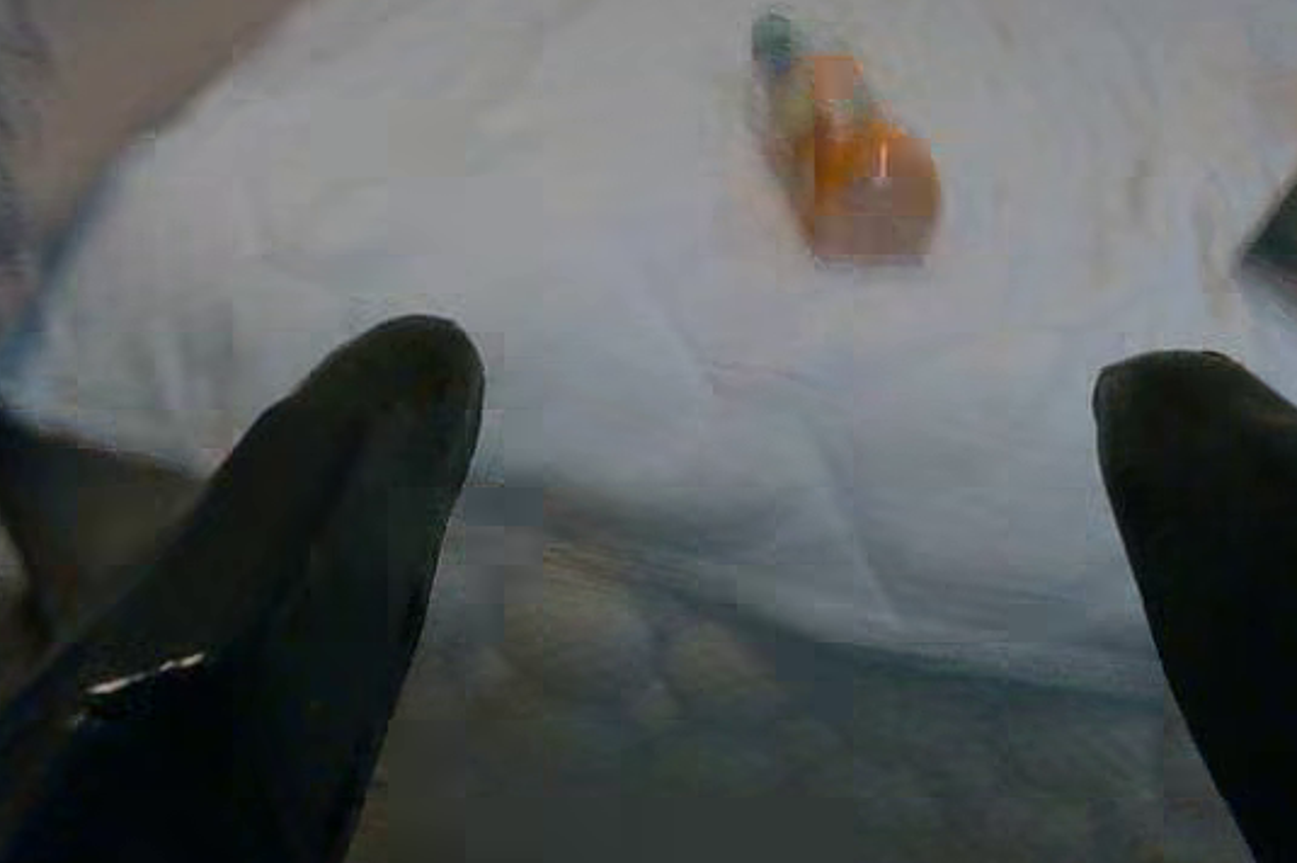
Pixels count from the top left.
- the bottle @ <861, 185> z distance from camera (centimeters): 40.9
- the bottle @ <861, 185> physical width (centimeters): 5.9
